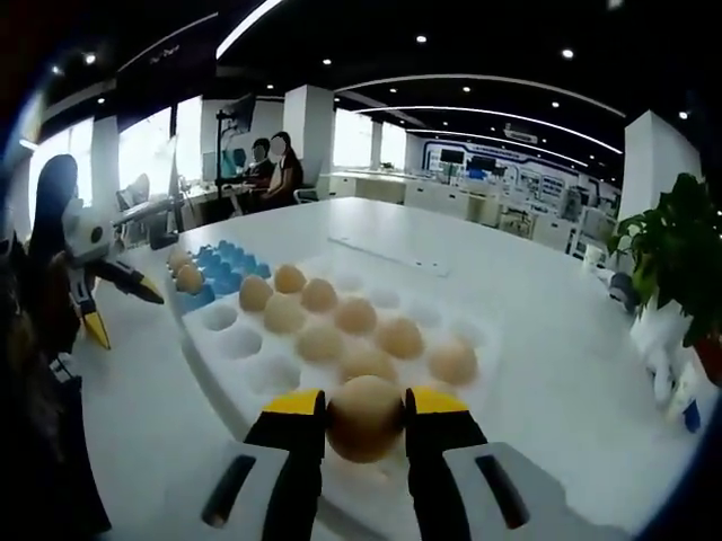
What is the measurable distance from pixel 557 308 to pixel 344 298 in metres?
0.377

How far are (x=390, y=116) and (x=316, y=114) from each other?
9.919ft

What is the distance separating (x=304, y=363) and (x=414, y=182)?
2854 millimetres

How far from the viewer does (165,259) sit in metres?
0.416

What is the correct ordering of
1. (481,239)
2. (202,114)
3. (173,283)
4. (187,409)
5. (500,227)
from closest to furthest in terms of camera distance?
(187,409)
(173,283)
(481,239)
(202,114)
(500,227)

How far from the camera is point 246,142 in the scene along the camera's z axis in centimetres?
364.7

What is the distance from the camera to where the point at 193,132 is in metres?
2.858

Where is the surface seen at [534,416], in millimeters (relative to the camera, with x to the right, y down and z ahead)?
(158, 130, 152)

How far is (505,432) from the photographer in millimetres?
144

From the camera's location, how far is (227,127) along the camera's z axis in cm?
146.1

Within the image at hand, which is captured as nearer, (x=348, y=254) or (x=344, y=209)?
(x=348, y=254)

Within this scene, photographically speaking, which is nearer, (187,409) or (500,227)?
(187,409)

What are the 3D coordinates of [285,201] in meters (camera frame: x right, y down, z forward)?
(-0.772, -0.748, 2.132)

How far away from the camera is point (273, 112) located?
3772 mm

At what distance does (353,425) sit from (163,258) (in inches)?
23.70

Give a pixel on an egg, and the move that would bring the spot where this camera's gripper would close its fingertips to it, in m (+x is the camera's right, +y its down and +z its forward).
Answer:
(363, 419), offset (-0.012, 0.006, -0.038)

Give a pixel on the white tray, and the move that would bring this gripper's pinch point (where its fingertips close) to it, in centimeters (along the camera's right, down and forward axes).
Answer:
[214,361], offset (-14.2, 1.7, 4.0)

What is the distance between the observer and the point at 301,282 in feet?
0.925

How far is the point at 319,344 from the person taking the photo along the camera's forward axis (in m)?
0.184
